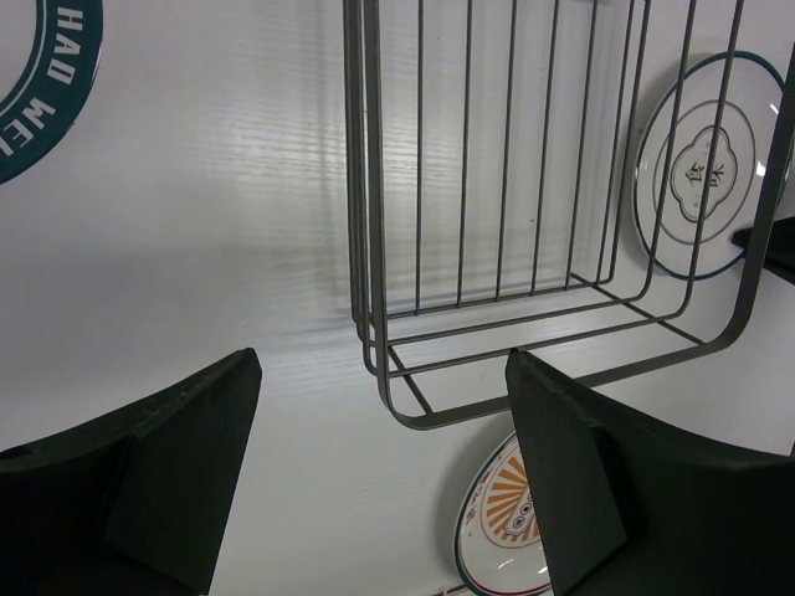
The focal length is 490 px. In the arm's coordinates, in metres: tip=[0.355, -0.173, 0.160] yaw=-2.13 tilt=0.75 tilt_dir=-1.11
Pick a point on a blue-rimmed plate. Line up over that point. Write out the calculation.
Blue-rimmed plate: pixel (37, 87)
Spot straight below the gripper: (276, 273)
Gap right in the image: about -0.097 m
Gap up in the image: about 0.093 m
Image right, in the arm's axes = (cos(yaw), sin(yaw)) = (cos(-2.13), sin(-2.13)) = (-0.531, -0.848)
Image up, in the arm's axes = (-sin(yaw), cos(yaw)) = (0.848, -0.531)
Move = gap right * image right + gap up * image up = -0.097 * (-0.531, -0.848) + 0.093 * (0.848, -0.531) = (0.130, 0.033) m
Goal = tip + move = (0.355, -0.173) + (0.130, 0.033) = (0.485, -0.140) m
Distance to move = sqrt(0.130^2 + 0.033^2) = 0.134 m
Lined up to begin with (within 0.02 m)? 0.134 >= 0.02, so no
